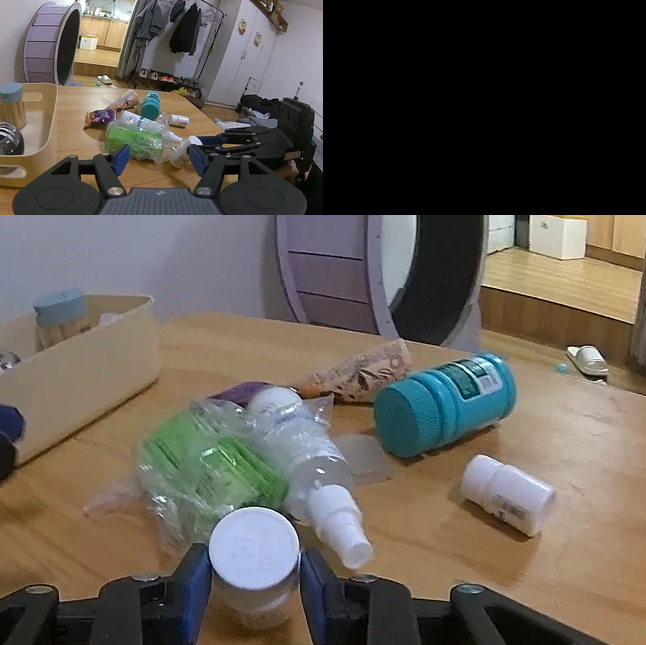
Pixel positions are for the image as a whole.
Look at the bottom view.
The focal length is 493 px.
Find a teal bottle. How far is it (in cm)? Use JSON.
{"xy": [444, 404], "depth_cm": 26.2}
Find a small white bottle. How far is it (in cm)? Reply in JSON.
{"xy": [507, 493], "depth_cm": 21.4}
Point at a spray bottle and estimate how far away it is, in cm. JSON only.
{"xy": [322, 477], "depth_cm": 22.6}
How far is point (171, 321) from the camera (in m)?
0.555
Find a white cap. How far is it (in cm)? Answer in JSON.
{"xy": [254, 549], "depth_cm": 13.9}
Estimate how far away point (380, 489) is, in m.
0.258
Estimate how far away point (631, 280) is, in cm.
198.9
